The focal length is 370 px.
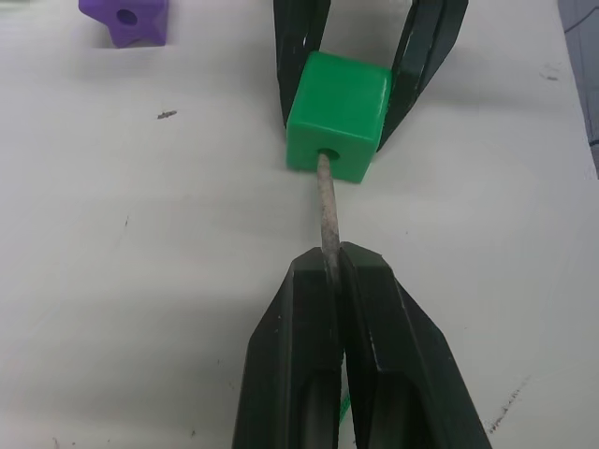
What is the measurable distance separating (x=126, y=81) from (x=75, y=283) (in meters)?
0.081

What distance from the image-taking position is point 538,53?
0.505ft

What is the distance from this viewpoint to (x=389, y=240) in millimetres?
119

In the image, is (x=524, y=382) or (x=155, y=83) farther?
(x=155, y=83)

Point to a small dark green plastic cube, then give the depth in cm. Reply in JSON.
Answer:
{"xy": [337, 116], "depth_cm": 10.8}

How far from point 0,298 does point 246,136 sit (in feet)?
0.307

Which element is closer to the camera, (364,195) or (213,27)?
(364,195)

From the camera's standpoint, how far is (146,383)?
102 mm

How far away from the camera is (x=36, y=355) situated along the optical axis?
10.5 centimetres

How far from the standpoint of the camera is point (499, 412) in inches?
3.98

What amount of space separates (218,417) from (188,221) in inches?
2.34

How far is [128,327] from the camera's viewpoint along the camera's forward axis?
108 millimetres

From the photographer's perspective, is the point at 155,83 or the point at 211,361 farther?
the point at 155,83

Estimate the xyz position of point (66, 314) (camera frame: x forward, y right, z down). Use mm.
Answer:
(109, -70, 28)

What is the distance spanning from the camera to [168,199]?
12.4 centimetres

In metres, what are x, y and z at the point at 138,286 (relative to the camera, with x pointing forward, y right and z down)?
(0.112, -0.049, 0.020)

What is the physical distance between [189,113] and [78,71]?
53mm

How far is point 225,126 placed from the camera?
135 millimetres
